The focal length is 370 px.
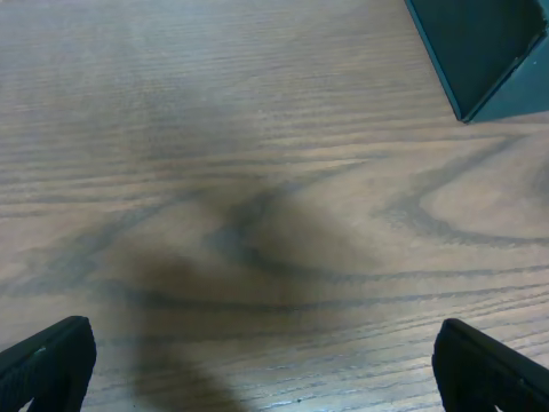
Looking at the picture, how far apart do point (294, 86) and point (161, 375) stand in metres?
0.196

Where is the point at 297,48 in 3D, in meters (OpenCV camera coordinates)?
(0.017, -0.114, 0.269)

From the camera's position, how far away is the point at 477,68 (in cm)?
23.0

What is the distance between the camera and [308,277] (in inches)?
8.20

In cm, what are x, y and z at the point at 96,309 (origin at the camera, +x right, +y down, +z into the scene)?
(-9.5, 5.5, 19.3)

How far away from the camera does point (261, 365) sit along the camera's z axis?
0.190 metres

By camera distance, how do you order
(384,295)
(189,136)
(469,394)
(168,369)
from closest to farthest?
(469,394) < (168,369) < (384,295) < (189,136)

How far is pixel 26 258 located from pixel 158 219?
0.075 metres

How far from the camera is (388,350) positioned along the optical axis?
0.647ft

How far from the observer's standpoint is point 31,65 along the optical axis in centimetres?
24.8

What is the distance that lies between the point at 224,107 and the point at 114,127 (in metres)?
0.072

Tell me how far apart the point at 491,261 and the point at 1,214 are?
0.286 m

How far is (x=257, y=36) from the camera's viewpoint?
0.889ft

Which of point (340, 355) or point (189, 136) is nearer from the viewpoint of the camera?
point (340, 355)

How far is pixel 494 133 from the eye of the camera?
25.4cm

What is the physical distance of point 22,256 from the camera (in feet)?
0.658

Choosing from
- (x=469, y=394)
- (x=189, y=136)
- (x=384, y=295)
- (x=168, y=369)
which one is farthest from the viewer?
(x=189, y=136)

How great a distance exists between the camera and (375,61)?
0.270 meters

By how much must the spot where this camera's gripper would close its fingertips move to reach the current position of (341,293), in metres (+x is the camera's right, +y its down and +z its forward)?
(0.041, 0.015, 0.111)

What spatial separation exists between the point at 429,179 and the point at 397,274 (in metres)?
0.067

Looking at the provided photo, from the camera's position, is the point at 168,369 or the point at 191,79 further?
the point at 191,79

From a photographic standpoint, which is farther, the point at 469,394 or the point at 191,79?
the point at 191,79

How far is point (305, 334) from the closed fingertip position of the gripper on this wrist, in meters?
0.109

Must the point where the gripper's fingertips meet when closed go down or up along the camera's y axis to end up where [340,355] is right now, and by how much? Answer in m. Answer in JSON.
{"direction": "down", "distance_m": 0.044}

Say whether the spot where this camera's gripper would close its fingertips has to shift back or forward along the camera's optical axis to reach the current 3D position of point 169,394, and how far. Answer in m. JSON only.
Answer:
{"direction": "forward", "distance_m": 0.087}

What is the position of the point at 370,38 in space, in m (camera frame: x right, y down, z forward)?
(0.071, -0.125, 0.278)

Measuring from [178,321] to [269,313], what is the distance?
0.048m
